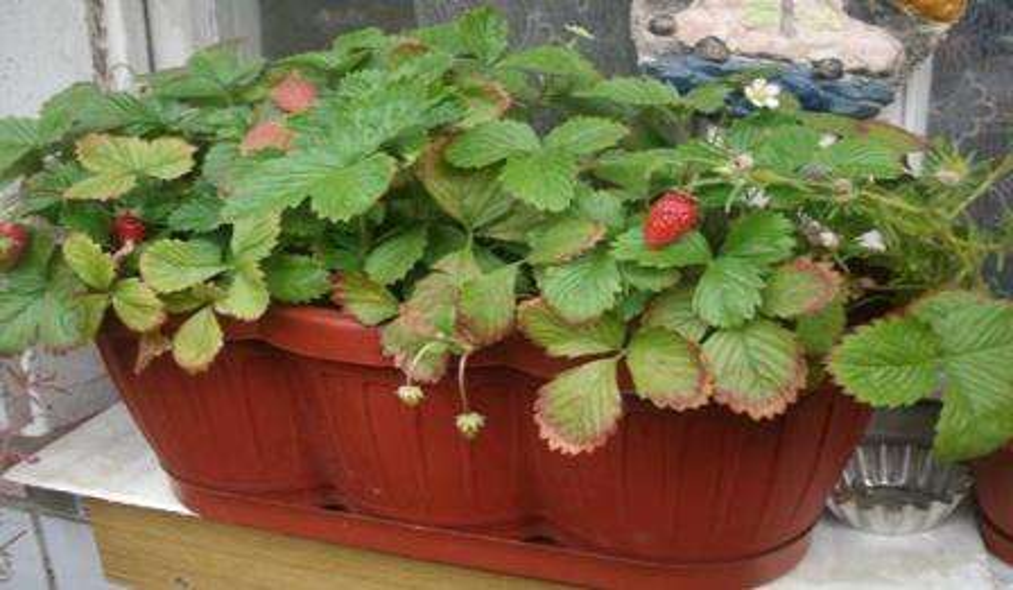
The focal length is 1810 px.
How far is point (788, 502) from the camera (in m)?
1.04
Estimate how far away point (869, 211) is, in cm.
98.4
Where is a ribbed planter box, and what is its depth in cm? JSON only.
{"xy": [496, 484], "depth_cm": 107.9}
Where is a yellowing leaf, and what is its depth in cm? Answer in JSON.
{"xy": [197, 342], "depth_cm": 105.5}
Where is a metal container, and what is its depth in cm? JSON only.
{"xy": [898, 489], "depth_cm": 118.2}
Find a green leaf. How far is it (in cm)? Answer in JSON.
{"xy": [127, 163], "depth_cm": 110.5}
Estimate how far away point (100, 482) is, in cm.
125.6
